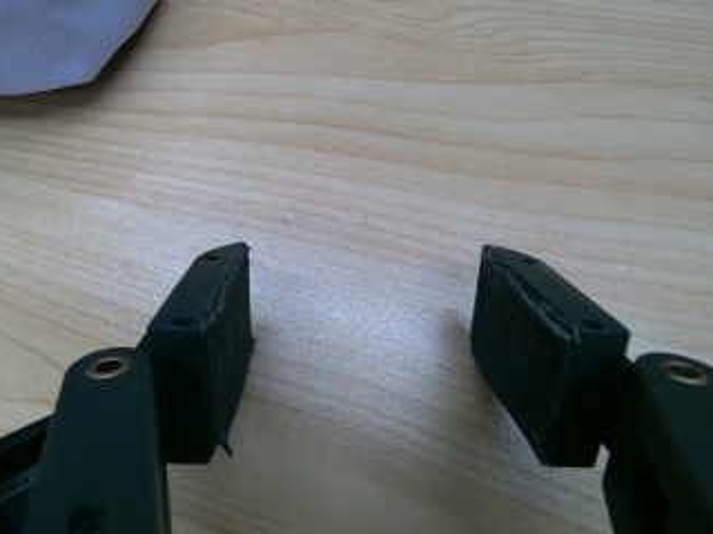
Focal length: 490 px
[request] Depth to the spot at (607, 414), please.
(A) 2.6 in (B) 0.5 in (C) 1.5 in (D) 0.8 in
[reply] A
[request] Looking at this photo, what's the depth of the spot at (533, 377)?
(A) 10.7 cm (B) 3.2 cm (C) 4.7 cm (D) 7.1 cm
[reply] D
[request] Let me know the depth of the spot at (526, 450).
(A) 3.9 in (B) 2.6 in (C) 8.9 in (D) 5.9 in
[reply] A
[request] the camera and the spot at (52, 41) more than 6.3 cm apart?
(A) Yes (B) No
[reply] A
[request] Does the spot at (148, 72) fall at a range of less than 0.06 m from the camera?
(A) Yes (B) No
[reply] B
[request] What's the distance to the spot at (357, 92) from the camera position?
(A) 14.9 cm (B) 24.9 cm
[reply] A
